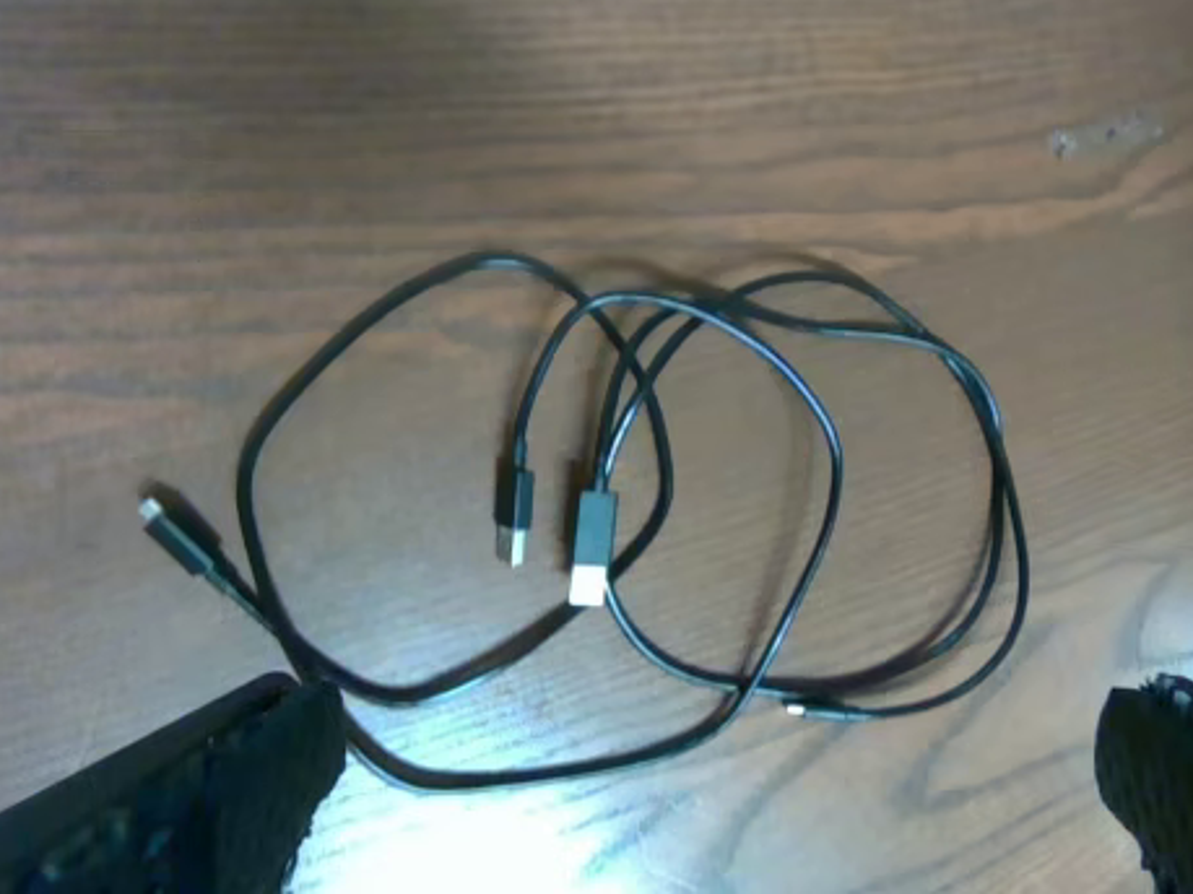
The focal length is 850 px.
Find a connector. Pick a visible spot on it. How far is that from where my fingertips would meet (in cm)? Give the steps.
Where the fingertips would meet: pixel (717, 726), depth ≈ 9.5 cm
Connector: pixel (596, 508), depth ≈ 29.6 cm
Forward = object depth - fingertip depth = 29.6 - 9.5 = 20.1 cm
Right of the fingertips ≈ -4.4 cm
Down from the fingertips ≈ -0.6 cm
Straight-line distance = √(forward² + right² + down²) = √(20.1² + (-4.4)² + (-0.6)²) = 20.6 cm
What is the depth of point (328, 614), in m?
0.277
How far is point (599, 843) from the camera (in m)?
0.309
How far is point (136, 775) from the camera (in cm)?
6.6
